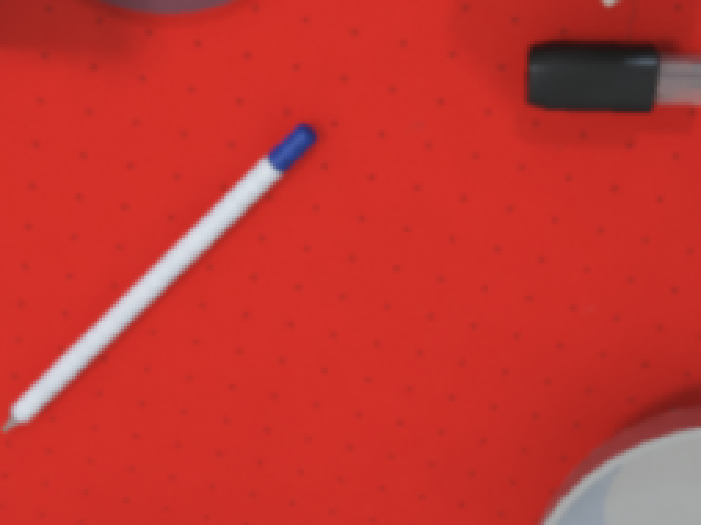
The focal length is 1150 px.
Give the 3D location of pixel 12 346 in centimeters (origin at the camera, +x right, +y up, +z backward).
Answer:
(-10.7, -2.7, -37.3)

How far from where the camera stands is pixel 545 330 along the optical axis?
354mm

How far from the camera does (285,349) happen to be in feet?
1.197

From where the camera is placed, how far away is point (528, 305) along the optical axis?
0.350 m

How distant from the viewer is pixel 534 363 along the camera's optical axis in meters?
0.360

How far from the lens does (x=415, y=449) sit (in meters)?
0.379

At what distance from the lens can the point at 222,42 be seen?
1.045 ft

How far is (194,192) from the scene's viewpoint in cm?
34.1

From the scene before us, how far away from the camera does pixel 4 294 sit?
364 mm

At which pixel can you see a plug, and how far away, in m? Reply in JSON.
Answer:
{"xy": [614, 78], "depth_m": 0.298}

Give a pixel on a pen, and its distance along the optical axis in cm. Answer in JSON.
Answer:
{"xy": [164, 272], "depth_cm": 34.7}
